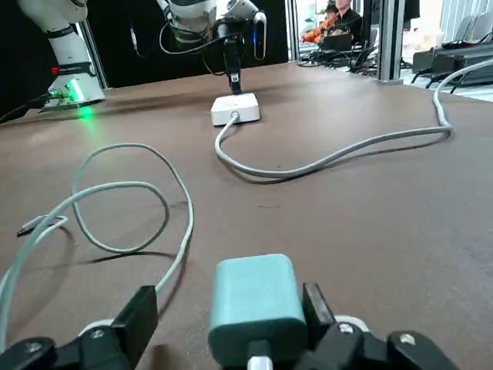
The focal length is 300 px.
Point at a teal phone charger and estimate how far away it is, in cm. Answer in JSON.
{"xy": [256, 300], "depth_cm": 13.0}
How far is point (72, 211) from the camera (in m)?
0.30
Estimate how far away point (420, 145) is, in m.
0.34
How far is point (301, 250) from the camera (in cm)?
19.7
